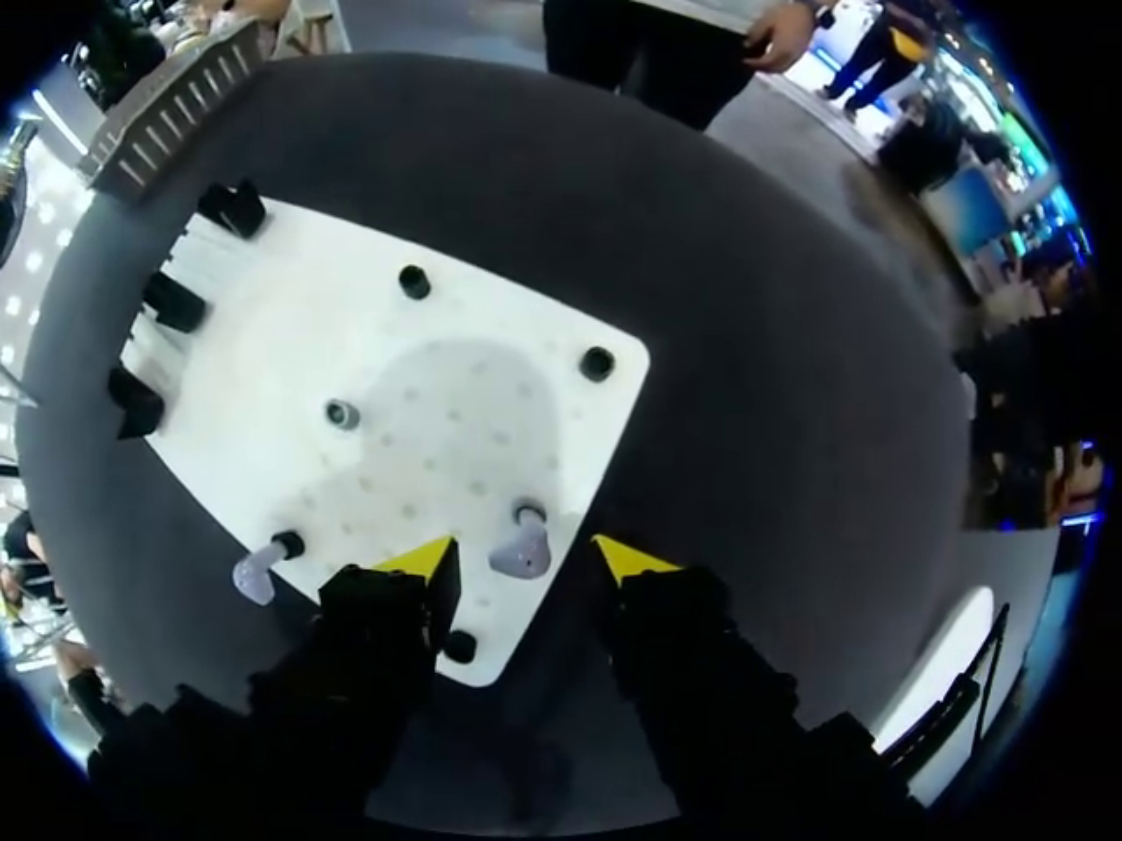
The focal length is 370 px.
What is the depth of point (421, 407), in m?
0.136
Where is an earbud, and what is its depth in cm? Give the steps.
Pixel: (518, 551)
Edges: (510, 536), (549, 561)
Size in pixels = √((549 - 510)² + (561 - 536)²) = 46 px
True size ≈ 1.3 cm
Distance = focal length × true size / size in pixels = 370 × 1.3 / 46 = 10.5 cm
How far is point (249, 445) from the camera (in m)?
0.128
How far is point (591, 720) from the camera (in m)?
0.124
